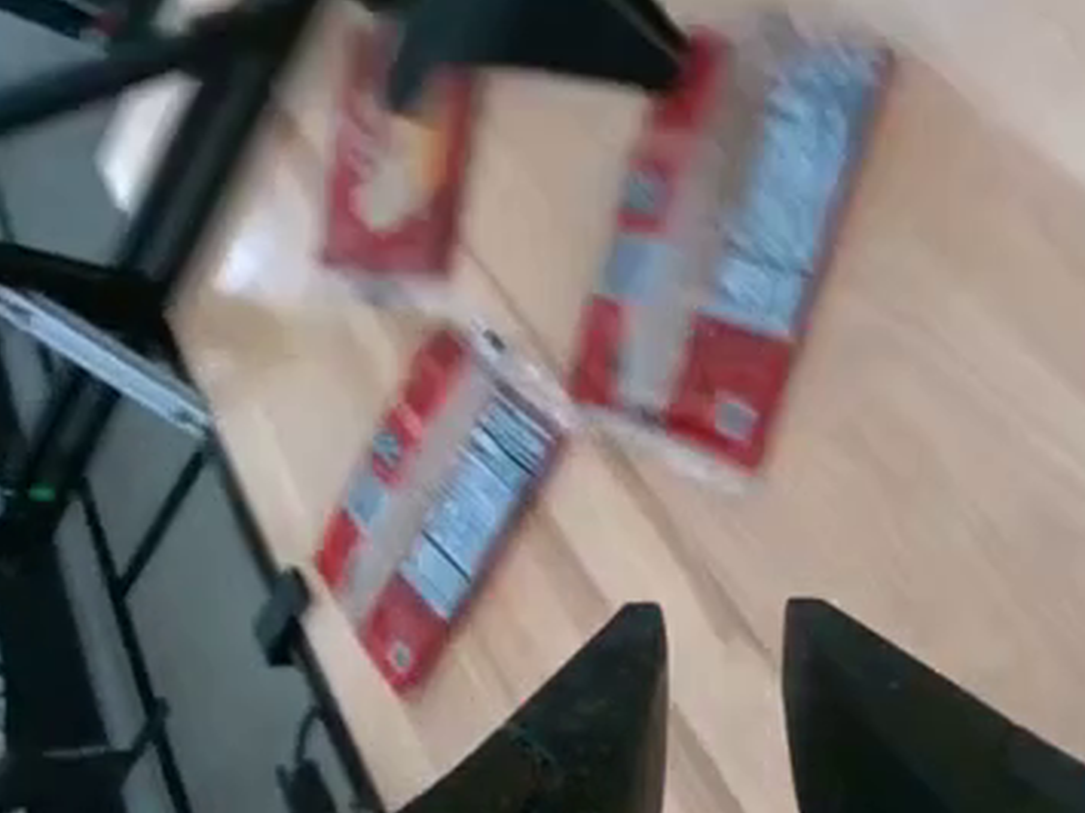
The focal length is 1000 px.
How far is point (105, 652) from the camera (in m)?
2.54
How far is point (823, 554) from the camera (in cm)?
35.5
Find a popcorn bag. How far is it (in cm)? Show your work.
Pixel: (750, 148)
Edges: (656, 440), (791, 21)
Size in pixels = √((791 − 656)² + (440 − 21)²) = 440 px
Actual size ≈ 17.0 cm
Depth = focal length × actual size ÷ size in pixels = 1000 × 17.0 ÷ 440 = 38.6 cm
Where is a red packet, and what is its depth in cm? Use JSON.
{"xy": [466, 450], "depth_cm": 46.3}
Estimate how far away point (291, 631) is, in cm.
56.4
